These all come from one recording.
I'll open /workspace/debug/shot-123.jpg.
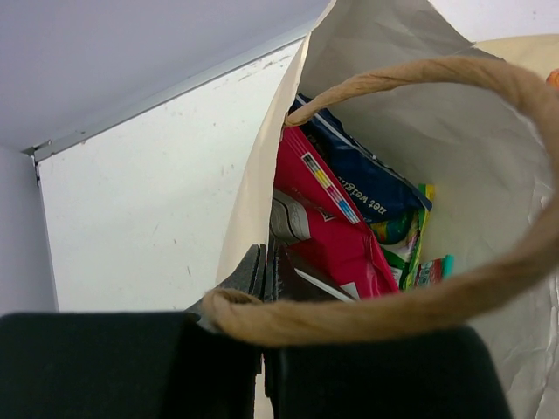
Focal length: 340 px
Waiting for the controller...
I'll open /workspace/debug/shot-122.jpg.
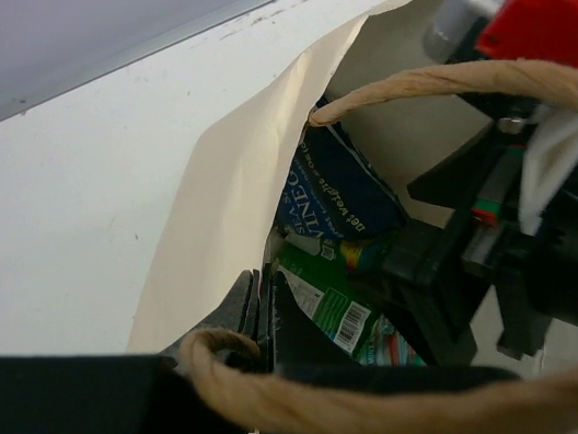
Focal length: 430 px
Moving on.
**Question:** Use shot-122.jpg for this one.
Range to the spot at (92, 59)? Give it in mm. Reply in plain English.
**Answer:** The spot at (92, 59) appears at a camera distance of 561mm.

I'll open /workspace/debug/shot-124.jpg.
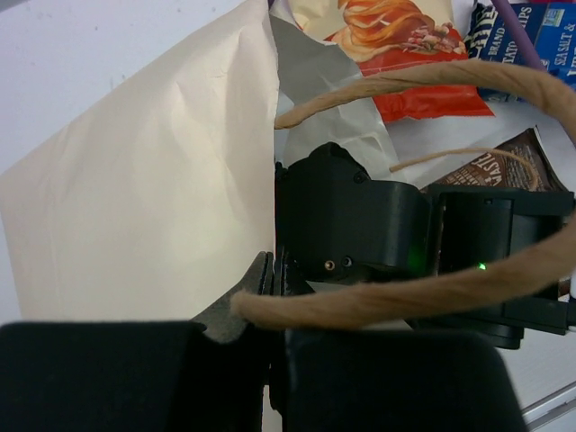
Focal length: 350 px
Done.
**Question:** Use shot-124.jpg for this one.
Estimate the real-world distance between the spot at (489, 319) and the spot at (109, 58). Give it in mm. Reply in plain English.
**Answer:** Measured point to point, the spot at (489, 319) and the spot at (109, 58) are 487mm apart.

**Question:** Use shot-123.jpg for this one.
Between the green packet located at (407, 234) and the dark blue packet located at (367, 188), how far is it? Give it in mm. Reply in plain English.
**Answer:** Measured in 3D, the distance from the dark blue packet located at (367, 188) to the green packet located at (407, 234) is 67mm.

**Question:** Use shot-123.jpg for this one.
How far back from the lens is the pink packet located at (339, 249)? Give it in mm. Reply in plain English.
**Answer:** The z-distance from the camera to the pink packet located at (339, 249) is 237mm.

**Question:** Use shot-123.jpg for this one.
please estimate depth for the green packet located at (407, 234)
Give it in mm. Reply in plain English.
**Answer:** The green packet located at (407, 234) appears at a camera distance of 308mm.

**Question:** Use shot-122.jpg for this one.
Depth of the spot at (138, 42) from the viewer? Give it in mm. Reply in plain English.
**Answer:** The distance from the camera to the spot at (138, 42) comes out to 556mm.

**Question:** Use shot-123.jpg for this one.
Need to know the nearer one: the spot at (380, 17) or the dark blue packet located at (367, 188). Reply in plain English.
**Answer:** Comparing the spot at (380, 17) and the dark blue packet located at (367, 188), the smaller distance from the camera belongs to the spot at (380, 17).

